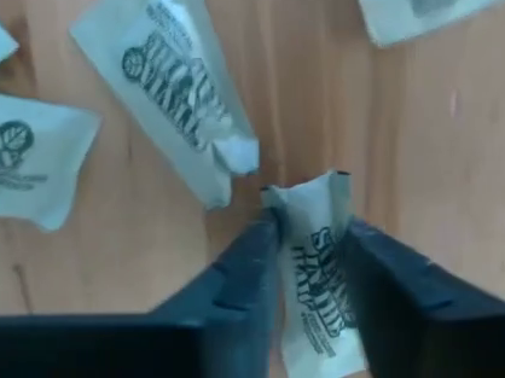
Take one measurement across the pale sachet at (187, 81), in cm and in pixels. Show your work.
True size: about 2.5 cm
Endpoints: (137, 119), (223, 55)
Size in pixels = sqrt((223 - 137)^2 + (119 - 55)^2) = 107 px
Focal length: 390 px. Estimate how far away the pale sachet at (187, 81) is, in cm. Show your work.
Distance = focal length * true size / size in pixels = 390 * 2.5 / 107 = 9.1 cm
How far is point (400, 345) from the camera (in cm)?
6.7
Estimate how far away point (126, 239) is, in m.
0.100
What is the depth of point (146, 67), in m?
0.088
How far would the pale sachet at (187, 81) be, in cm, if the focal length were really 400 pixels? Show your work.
Distance = focal length * true size / size in pixels = 400 * 2.5 / 107 = 9.3 cm
